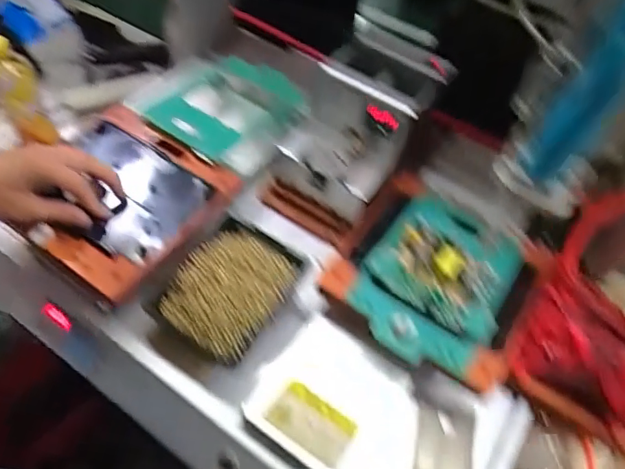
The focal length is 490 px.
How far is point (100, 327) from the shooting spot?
50.7cm

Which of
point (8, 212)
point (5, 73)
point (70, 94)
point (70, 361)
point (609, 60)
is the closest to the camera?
point (609, 60)

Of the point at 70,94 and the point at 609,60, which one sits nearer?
the point at 609,60

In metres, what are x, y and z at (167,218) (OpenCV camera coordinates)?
(-0.159, -0.017, 0.532)

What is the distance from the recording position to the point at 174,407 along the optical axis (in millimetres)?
479

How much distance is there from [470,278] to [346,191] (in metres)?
0.168

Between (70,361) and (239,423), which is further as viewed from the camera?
(70,361)

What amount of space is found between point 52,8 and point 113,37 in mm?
149

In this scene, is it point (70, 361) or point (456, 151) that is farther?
point (456, 151)

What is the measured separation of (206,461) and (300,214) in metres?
0.295

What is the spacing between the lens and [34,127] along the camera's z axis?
2.397 ft

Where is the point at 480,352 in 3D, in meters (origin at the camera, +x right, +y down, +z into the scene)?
(0.162, 0.113, 0.468)

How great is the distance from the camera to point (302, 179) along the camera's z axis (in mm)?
584

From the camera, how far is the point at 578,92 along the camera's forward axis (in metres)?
0.344

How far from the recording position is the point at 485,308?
0.480 m

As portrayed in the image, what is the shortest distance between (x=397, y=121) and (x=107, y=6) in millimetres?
815

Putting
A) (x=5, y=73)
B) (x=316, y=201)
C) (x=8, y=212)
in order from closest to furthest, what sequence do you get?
1. (x=8, y=212)
2. (x=316, y=201)
3. (x=5, y=73)

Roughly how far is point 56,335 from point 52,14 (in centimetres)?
66.1

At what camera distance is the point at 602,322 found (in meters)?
0.500

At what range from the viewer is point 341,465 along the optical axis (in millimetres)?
435

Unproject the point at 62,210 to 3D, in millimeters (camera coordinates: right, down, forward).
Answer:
(-246, -24, 478)

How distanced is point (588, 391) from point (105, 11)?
1.141 metres

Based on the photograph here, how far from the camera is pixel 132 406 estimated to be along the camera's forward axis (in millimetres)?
491
